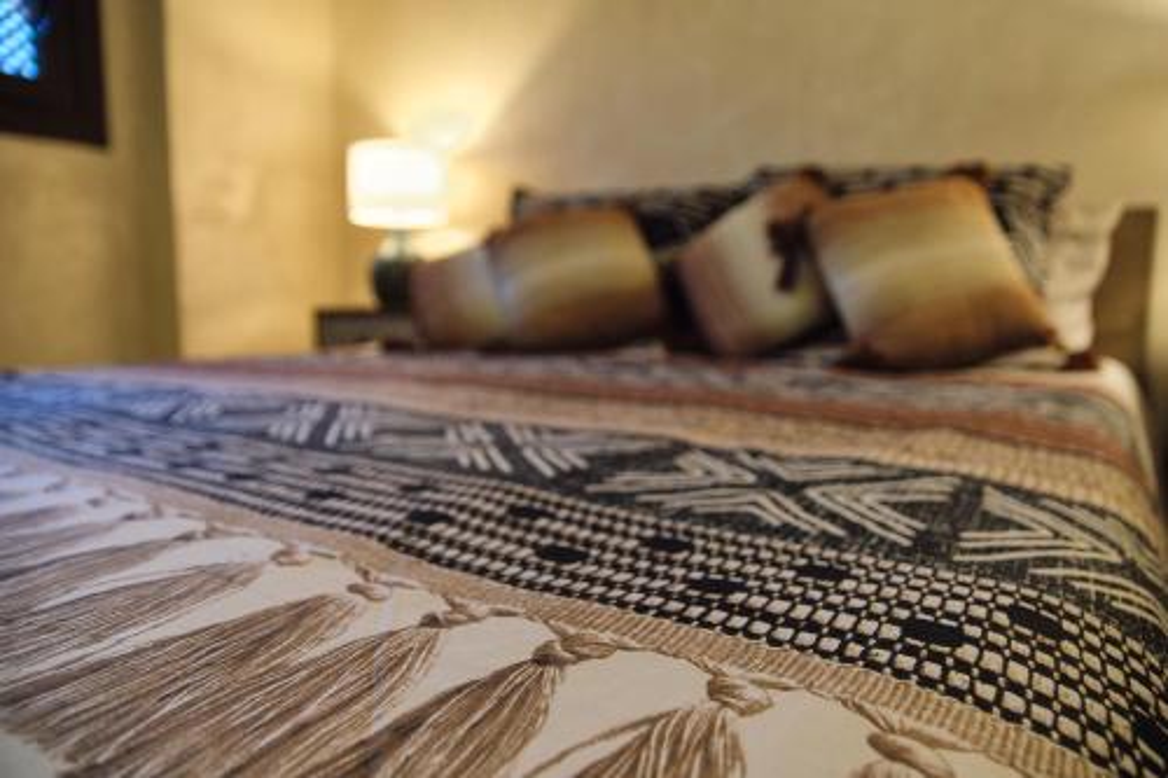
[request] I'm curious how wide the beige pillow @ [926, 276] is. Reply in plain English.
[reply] The beige pillow @ [926, 276] is roughly 1.6 feet across.
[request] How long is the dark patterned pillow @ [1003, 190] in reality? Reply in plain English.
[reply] The true length of the dark patterned pillow @ [1003, 190], not its pixel size, is 1.9 feet.
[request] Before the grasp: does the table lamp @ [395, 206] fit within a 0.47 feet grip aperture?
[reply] No
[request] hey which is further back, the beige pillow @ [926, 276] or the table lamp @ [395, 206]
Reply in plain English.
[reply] Between the beige pillow @ [926, 276] and the table lamp @ [395, 206], the one lying at greater depth is the table lamp.
